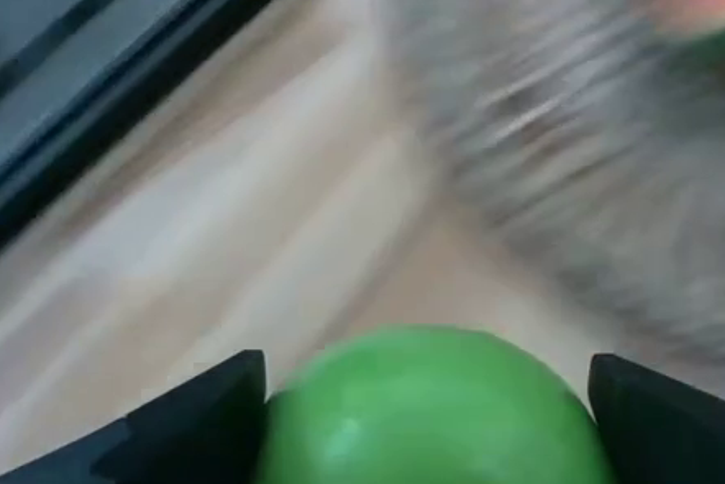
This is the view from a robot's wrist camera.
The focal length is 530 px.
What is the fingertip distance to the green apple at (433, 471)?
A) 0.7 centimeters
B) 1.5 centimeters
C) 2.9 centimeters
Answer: C
